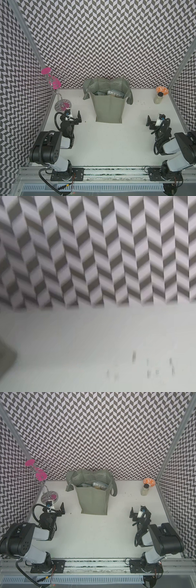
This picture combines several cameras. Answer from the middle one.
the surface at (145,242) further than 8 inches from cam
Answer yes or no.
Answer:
Yes.
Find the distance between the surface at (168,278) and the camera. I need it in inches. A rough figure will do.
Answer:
19
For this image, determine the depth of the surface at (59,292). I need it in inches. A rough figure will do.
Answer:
22
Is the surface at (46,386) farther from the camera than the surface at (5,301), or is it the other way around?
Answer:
surface at (5,301)
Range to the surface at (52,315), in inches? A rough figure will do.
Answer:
20
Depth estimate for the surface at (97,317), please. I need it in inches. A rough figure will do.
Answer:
18
